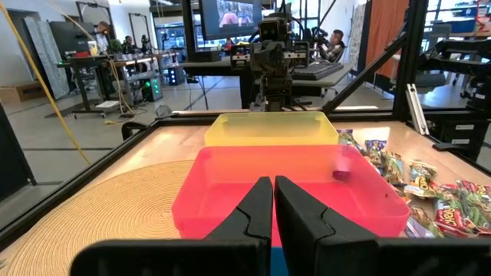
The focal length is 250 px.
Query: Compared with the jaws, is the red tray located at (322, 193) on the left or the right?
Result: right
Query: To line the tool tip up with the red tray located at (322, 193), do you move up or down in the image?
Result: down
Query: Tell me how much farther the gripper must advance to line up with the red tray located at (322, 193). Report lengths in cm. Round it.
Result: 25
